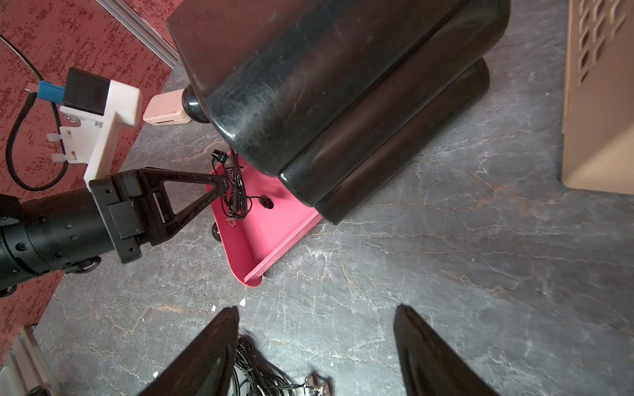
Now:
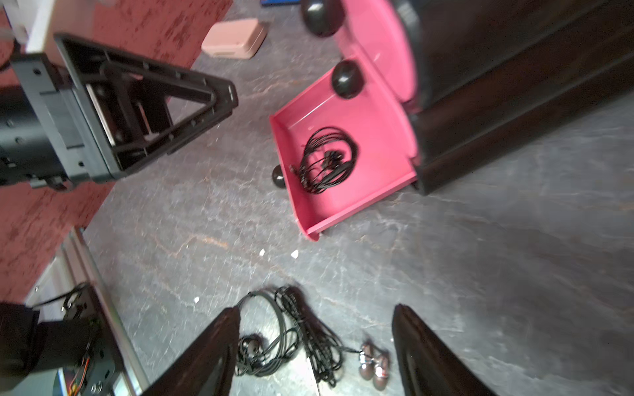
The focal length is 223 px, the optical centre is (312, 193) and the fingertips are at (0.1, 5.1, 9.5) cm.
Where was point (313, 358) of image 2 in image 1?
out of view
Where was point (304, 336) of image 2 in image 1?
[255, 383]
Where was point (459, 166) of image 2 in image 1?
[351, 197]
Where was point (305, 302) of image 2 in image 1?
[256, 348]
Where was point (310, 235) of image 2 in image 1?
[247, 282]
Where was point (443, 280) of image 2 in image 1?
[364, 296]
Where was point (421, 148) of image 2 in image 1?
[299, 198]
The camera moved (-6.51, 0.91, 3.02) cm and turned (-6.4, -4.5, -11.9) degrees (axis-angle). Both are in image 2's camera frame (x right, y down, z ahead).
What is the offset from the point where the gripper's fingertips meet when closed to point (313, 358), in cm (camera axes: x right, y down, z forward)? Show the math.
Same point in image 1: out of view, so can't triangulate
Depth ≈ 21.0 cm
Right of the camera ≈ 0.1 cm
Down from the camera ≈ 14.6 cm
From the fingertips = (right, down, depth) - fingertips = (0.1, 14.6, 21.0) - (0.1, 5.1, 9.5) = (0.0, 9.5, 11.5) cm
If I closed now, would that point be between the fingertips? no
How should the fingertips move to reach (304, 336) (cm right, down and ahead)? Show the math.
Same point in image 1: (255, 383)
Lens distortion: small
With the camera's turn undone = (255, 383) rotated by (6.4, 4.5, 11.9) degrees = (245, 328)
Shift in x = 245 - 304 = -59 px
Pixels from centre = 245 - 312 = -67 px
Depth = (focal length * move right - pixels from centre * move ahead) / shift = (223 * (-6.51) - (-67) * 3.02) / (-59) = (-1451.73 - (-202.34)) / (-59) = -1249.39 / (-59) = 21.2 cm
Right of the camera ≈ -0.8 cm
Down from the camera ≈ 12.7 cm
From the fingertips = (right, down, depth) - fingertips = (-0.8, 12.7, 21.2) - (0.1, 5.1, 9.5) = (-0.9, 7.6, 11.7) cm
If I closed now, would that point be between the fingertips? no
